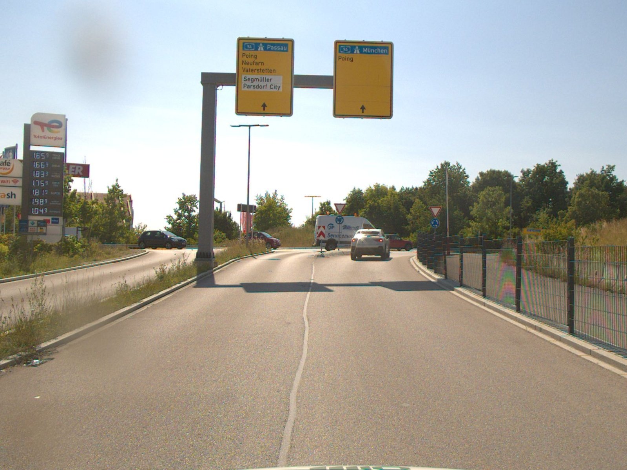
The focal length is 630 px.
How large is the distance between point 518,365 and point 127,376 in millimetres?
4425

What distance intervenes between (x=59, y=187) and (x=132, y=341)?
66.8ft

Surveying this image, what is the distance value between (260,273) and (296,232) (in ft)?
155

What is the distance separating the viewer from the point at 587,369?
7.11 m

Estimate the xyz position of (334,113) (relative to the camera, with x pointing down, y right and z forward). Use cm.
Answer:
(-464, 84, 2540)

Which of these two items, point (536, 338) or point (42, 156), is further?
point (42, 156)

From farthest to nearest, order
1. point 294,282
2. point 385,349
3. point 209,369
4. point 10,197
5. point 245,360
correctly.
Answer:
point 10,197, point 294,282, point 385,349, point 245,360, point 209,369

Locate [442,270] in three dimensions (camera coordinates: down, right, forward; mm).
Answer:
(1087, 4096, 20023)

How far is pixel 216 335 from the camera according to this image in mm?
9670

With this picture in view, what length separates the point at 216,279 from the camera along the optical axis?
20.5 meters

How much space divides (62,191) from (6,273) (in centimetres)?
858

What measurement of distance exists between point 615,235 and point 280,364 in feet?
93.9

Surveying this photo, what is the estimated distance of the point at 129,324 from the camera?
1104 centimetres

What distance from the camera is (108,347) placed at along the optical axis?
8724 mm

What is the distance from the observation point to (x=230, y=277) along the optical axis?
841 inches

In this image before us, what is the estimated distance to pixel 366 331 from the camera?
389 inches

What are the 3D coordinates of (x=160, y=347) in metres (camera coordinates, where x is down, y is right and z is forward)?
(1.47, -2.11, 8.76)

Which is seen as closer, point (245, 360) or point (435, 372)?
point (435, 372)

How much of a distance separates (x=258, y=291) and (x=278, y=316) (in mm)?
4831

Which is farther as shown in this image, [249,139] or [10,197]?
[249,139]

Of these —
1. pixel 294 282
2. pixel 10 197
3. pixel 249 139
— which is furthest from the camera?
pixel 249 139

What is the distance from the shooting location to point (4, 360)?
767 centimetres

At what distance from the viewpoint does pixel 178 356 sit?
8.15 m
